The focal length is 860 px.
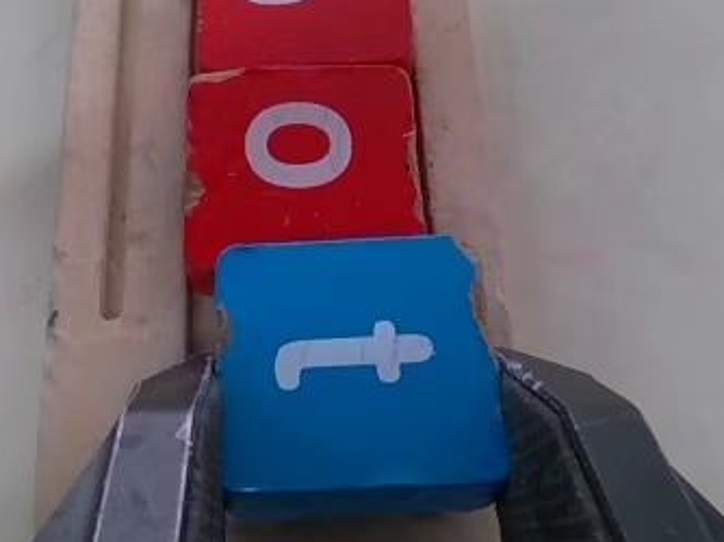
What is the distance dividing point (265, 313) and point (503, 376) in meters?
0.026

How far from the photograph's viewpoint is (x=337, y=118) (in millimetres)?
113

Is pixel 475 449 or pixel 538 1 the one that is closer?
pixel 475 449

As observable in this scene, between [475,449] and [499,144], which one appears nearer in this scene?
[475,449]

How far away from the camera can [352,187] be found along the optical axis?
0.360 feet

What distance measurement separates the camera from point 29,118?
120 millimetres

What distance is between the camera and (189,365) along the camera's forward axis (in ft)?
0.297

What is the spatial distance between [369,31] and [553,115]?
0.029 m

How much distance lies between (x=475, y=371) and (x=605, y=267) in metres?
0.034

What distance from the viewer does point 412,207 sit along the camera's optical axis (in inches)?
4.32

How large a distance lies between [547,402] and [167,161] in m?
0.063

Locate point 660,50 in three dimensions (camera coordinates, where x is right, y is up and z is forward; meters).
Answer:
(0.043, 0.032, 0.134)

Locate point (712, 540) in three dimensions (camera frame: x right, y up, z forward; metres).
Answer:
(0.026, -0.020, 0.066)

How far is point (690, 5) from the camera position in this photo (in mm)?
138

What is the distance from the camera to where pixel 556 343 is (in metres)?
0.113

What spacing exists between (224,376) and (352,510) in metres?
0.020

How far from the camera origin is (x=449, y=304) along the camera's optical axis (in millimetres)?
97

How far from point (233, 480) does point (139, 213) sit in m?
0.044

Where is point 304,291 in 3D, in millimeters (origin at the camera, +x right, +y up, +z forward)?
(-7, -2, 97)

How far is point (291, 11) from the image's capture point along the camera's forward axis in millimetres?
120
